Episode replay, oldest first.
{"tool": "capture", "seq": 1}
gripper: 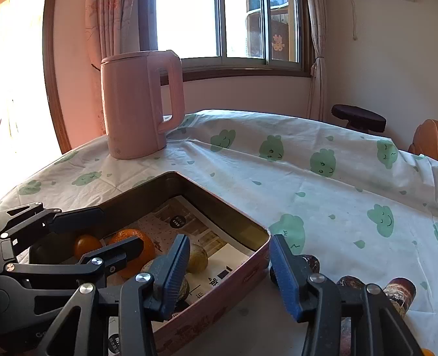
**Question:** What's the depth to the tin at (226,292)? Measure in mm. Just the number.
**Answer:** 115

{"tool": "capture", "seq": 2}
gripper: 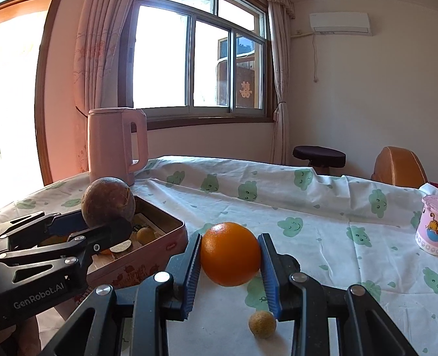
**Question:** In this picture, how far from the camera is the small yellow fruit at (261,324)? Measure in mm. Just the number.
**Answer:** 135

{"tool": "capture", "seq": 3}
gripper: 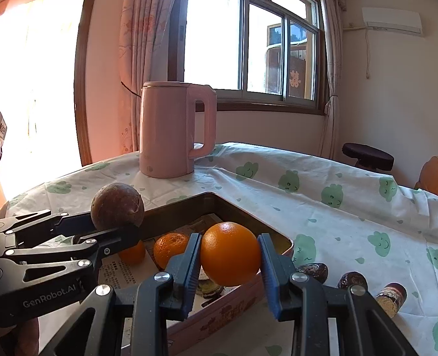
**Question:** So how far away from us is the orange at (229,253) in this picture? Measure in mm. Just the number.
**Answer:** 98

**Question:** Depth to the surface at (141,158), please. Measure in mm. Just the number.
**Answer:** 453

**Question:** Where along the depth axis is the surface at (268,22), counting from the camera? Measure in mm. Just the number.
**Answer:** 1379

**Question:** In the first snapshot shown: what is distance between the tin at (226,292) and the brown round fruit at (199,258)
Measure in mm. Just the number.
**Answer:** 51

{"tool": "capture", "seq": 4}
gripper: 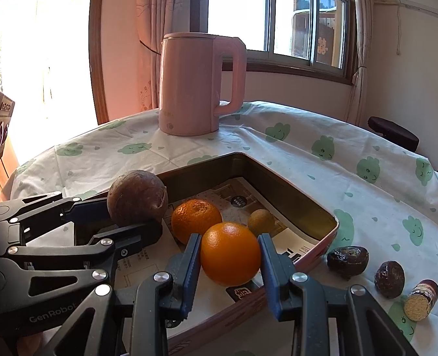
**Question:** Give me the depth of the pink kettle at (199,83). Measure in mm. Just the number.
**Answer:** 356

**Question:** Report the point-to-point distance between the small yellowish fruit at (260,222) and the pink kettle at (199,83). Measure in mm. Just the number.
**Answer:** 297

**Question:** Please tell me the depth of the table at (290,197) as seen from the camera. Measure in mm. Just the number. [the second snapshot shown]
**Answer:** 385

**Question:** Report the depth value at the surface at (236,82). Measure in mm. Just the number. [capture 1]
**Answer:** 1367

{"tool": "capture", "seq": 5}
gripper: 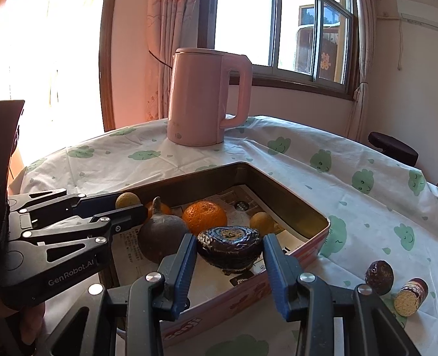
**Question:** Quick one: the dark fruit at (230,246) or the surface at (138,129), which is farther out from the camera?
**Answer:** surface at (138,129)

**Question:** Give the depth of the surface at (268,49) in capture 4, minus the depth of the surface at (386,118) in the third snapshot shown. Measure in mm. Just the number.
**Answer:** -410

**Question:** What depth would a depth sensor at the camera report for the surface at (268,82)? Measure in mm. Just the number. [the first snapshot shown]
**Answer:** 1554

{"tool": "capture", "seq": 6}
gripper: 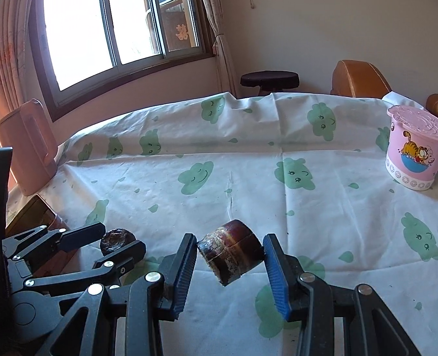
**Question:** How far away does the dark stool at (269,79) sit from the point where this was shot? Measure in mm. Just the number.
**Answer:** 1675

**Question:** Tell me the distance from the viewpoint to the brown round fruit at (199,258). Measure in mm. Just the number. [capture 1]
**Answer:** 161

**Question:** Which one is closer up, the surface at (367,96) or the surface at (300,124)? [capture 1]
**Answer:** surface at (300,124)

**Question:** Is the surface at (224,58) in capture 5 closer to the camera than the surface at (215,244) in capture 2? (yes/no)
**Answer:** no

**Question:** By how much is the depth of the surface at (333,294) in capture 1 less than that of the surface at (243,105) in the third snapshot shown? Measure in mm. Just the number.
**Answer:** 1349

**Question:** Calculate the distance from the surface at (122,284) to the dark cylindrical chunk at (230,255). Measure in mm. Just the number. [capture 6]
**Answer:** 119

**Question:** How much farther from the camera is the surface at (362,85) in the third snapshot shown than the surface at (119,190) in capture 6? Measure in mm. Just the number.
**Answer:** 1478

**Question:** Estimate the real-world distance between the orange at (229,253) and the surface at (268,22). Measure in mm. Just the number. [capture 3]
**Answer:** 2005

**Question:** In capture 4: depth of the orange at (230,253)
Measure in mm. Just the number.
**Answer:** 98

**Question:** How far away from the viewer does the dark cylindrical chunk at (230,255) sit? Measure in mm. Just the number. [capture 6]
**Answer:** 103

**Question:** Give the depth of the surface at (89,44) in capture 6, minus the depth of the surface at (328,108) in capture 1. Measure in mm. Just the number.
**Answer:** -1112

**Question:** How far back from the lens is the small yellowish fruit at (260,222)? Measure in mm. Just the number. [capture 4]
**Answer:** 179

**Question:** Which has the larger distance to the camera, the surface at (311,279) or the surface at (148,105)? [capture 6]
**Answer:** surface at (148,105)

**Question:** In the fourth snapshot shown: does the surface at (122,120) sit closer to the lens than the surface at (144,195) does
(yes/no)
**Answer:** no

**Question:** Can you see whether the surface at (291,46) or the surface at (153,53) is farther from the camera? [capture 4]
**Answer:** surface at (291,46)

